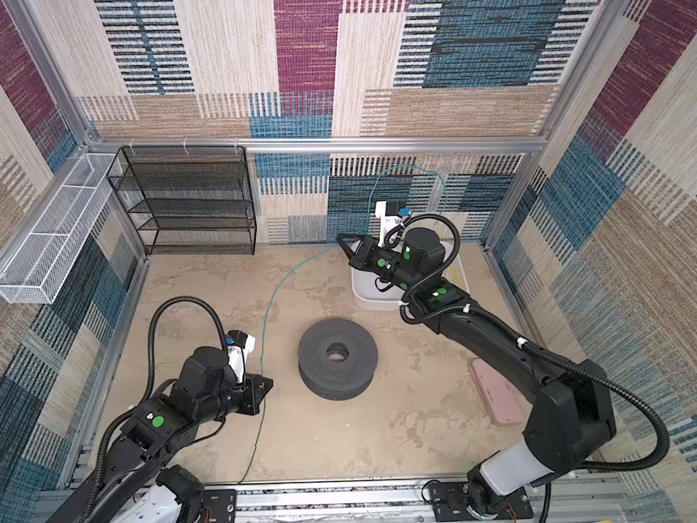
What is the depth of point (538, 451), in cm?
48.8
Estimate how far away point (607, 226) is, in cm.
79.0
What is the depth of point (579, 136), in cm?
87.3
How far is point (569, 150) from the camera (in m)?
0.904
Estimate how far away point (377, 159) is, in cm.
104.6
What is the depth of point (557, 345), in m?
0.958
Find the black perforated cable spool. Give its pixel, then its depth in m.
(349, 378), 0.861 m
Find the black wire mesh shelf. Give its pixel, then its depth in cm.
(178, 200), 112.7 cm
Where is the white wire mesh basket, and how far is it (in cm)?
(28, 277), 70.2 cm
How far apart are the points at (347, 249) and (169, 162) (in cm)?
60.5
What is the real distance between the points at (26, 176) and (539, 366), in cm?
98.7
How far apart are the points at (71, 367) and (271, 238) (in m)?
0.689
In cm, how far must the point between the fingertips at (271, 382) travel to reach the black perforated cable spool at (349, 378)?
21.9
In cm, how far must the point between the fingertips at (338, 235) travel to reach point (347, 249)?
4.3
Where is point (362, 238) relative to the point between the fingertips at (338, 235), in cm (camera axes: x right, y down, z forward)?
4.3, 1.2, -5.4
